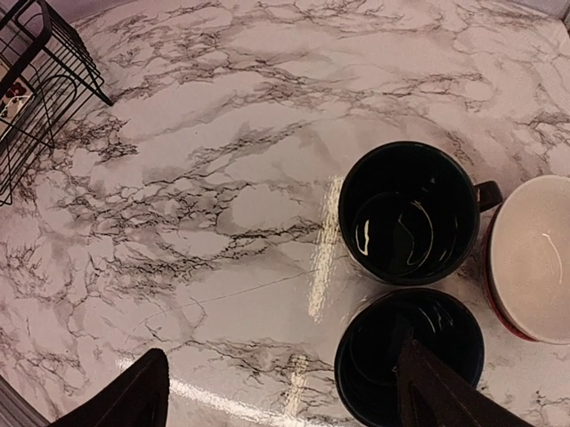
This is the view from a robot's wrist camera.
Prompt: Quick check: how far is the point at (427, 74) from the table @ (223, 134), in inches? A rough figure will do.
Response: Somewhere around 9 in.

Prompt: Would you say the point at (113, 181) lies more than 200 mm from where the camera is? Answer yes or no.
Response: Yes.

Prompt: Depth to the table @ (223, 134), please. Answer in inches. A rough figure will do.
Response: Somewhere near 12 in.

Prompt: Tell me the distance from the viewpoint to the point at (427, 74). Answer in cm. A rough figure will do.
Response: The point at (427, 74) sits about 28 cm away.

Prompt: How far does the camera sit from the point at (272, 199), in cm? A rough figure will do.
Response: It's about 28 cm away.

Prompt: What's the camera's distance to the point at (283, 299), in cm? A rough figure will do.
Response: Maybe 25 cm.

